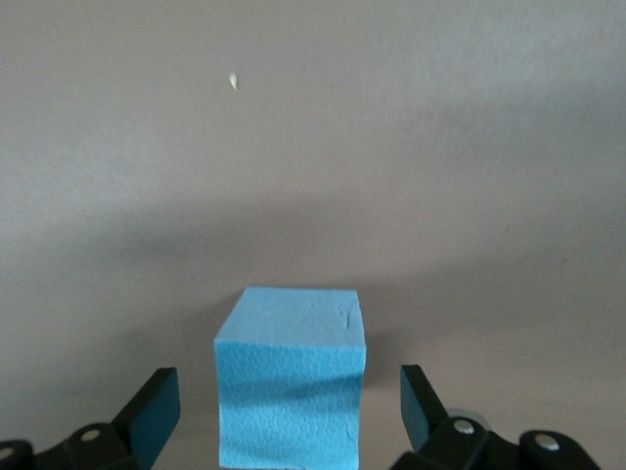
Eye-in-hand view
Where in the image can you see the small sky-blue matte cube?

column 290, row 387

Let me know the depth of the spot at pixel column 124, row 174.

190 mm.

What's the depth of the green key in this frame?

Can't see any green key.

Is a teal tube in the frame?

No.

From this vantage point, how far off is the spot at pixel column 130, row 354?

213 mm.

